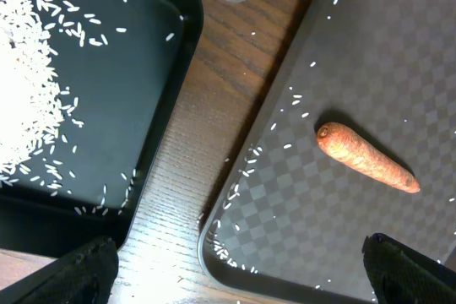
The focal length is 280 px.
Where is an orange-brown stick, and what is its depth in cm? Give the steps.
Location: (344, 146)
Opposite edges: (361, 172), (375, 149)
Size in pixels = √((375 − 361)² + (172 − 149)²) = 27 px
Actual size ≈ 2.2 cm
Distance = focal length × actual size ÷ size in pixels = 280 × 2.2 ÷ 27 = 22.8 cm
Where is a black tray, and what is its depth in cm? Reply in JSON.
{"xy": [122, 75], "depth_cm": 18.7}
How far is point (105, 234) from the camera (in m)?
0.205
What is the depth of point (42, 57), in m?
0.173
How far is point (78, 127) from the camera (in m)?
0.189
